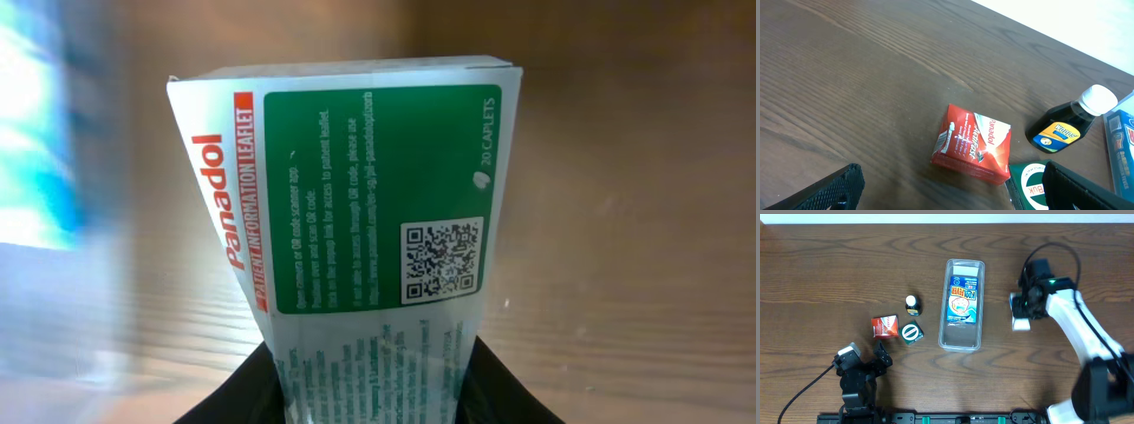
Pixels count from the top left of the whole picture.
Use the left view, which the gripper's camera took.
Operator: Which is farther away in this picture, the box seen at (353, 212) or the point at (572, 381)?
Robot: point at (572, 381)
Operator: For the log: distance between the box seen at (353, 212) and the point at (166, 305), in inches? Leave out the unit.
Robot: 8
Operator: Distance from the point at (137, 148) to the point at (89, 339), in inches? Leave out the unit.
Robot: 5
